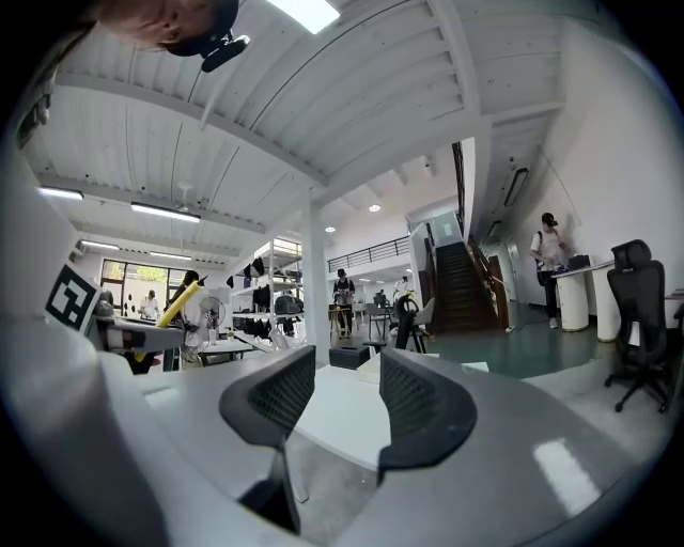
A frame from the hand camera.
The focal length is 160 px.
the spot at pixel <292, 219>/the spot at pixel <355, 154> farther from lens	the spot at pixel <292, 219>
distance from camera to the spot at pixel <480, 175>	1.7 m
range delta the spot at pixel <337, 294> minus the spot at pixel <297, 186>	1.4 m
